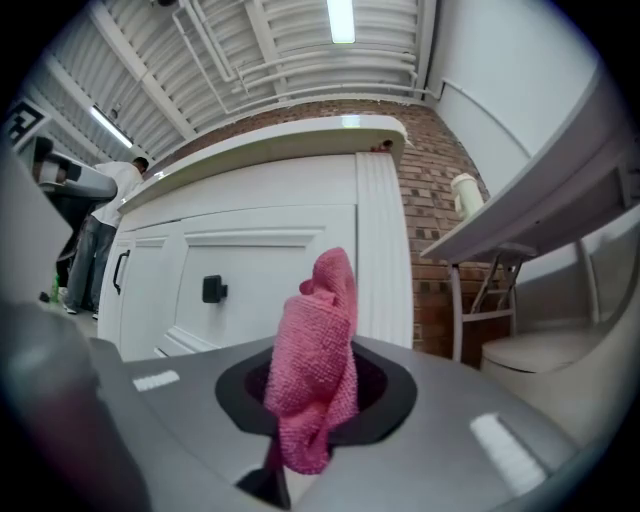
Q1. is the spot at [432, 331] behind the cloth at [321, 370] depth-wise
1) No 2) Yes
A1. 2

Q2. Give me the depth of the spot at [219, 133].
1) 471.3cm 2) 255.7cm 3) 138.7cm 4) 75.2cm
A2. 3

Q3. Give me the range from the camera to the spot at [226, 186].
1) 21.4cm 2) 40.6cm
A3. 1

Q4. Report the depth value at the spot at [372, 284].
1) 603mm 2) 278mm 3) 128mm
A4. 3

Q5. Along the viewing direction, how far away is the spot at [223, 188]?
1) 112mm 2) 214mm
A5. 2

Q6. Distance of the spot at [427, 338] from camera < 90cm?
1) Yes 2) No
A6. 1

